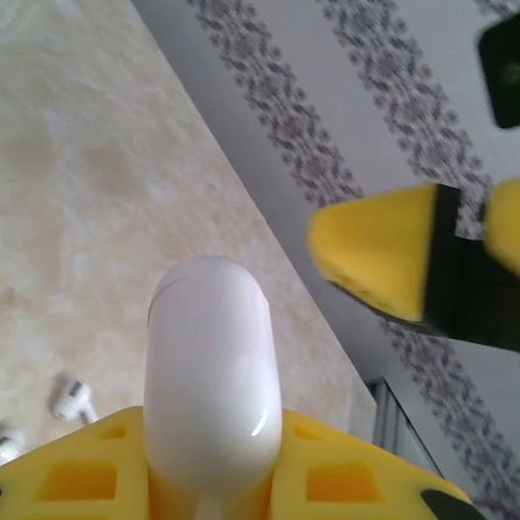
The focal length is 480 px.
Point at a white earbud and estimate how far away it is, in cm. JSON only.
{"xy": [73, 403], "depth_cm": 25.9}
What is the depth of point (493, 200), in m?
0.104
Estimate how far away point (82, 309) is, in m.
0.306
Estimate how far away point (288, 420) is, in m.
0.079
